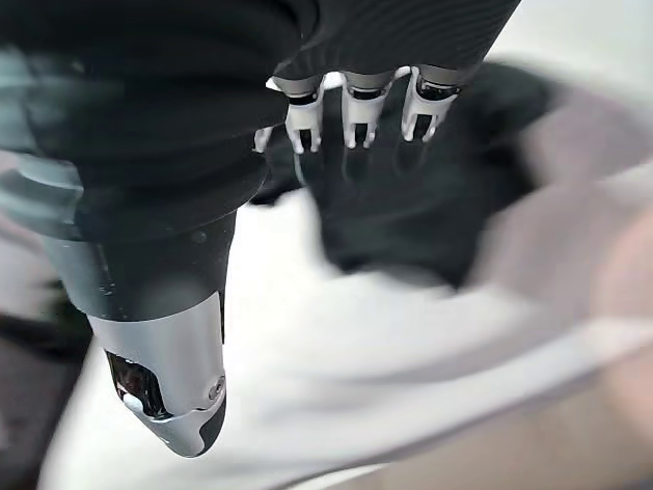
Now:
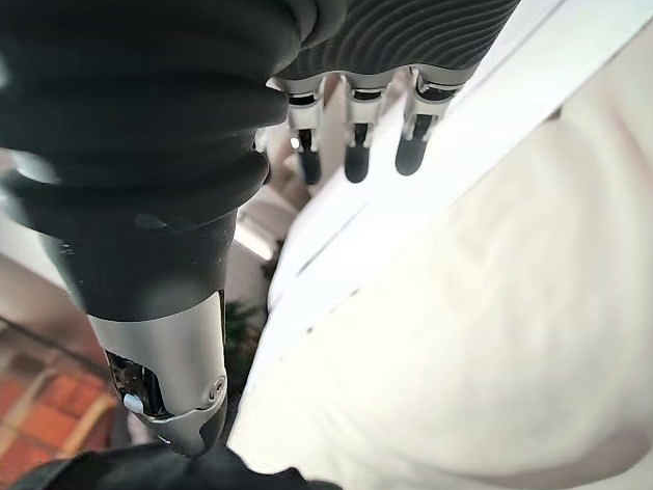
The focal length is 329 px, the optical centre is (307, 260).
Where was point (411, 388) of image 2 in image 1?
[309, 286]
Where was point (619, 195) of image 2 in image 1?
out of view
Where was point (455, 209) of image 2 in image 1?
hidden
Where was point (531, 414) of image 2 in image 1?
[495, 286]
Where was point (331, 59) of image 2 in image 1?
on the gripper
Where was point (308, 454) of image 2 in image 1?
hidden
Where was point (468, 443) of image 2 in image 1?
[398, 350]
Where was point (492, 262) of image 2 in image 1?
hidden
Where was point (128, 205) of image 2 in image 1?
on the gripper
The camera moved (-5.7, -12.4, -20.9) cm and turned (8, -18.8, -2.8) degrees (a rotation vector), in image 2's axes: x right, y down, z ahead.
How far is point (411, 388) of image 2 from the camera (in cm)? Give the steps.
Same point in image 1: (309, 286)
Lens distortion: small
Without the rotation = (309, 286) rotated by (-8, 18.8, 2.8) degrees = (420, 339)
Shift in y = 339 − 388 = -49 px
Pixels from centre = 339 − 260 = 79 px
Depth = (focal length × move down − pixels from centre × move ahead) / shift = (329 × (-12.4) − 79 × (-20.9)) / (-49) = (-4079.6 − (-1651.1)) / (-49) = -2428.5 / (-49) = 49.6 cm
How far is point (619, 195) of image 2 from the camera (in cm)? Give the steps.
Same point in image 1: out of view, so can't triangulate
Estimated depth ≈ 39.2 cm
